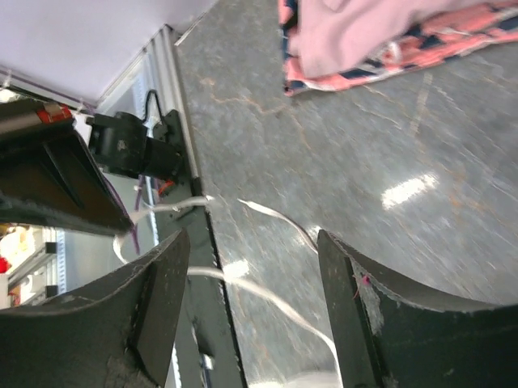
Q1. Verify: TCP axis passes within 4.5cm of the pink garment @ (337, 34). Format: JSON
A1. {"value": false}

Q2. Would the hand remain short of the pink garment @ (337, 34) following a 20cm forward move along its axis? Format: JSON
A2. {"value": true}

